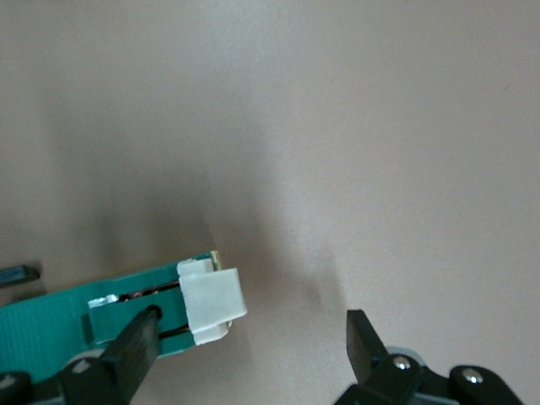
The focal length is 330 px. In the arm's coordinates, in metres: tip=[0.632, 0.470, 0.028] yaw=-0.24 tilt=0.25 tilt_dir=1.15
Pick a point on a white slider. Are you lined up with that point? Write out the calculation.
White slider: at (211, 302)
Where the gripper would land: (251, 309)
Gap right in the picture ≈ -0.018 m
Gap up in the picture ≈ 0.013 m
Picture right, in the arm's axes = (cos(yaw), sin(yaw)) = (cos(-0.24), sin(-0.24)) = (0.971, -0.238)
Picture up, in the arm's axes = (-sin(yaw), cos(yaw)) = (0.238, 0.971)
Move = gap right × picture right + gap up × picture up = -0.018 × (0.971, -0.238) + 0.013 × (0.238, 0.971) = (-0.014, 0.017) m
New position = tip + move = (0.632, 0.470) + (-0.014, 0.017) = (0.618, 0.487) m
Distance to move = √((-0.014)² + 0.017²) = 0.022 m
Lined up (within 0.02 m)? 0.022 ≥ 0.02, so no
